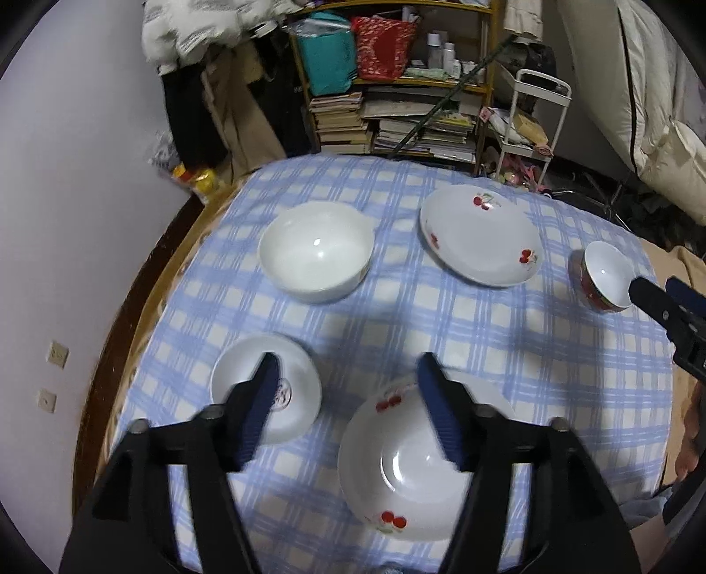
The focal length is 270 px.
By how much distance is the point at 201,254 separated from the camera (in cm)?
42.9

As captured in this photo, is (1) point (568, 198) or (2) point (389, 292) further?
(1) point (568, 198)

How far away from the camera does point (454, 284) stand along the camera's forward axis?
327 millimetres

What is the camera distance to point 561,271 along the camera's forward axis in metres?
0.315

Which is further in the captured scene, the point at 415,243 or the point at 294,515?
the point at 415,243

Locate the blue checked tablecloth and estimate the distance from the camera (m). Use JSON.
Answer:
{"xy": [380, 318], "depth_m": 0.320}

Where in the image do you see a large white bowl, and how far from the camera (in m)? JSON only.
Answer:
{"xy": [316, 252], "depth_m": 0.369}

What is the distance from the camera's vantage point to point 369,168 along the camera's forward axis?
0.467m

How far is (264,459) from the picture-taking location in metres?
0.251

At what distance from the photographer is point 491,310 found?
30.6cm

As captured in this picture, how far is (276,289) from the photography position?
0.353m

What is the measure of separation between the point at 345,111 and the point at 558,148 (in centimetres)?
109.6

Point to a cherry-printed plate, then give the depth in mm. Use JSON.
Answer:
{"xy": [397, 468], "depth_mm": 236}

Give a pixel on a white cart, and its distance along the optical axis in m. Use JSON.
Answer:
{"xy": [534, 124], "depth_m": 0.638}

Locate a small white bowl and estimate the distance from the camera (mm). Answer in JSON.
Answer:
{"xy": [300, 389], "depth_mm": 283}

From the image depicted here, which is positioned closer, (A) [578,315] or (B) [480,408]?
(B) [480,408]

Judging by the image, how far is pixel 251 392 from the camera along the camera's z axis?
0.082 meters

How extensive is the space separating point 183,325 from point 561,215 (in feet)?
2.182

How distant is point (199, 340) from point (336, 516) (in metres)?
0.285

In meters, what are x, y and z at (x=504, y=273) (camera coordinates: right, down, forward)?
(0.212, -0.019, 0.330)

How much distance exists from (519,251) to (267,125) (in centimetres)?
97.4

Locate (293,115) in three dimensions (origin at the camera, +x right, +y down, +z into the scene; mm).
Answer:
(-232, -709, 949)
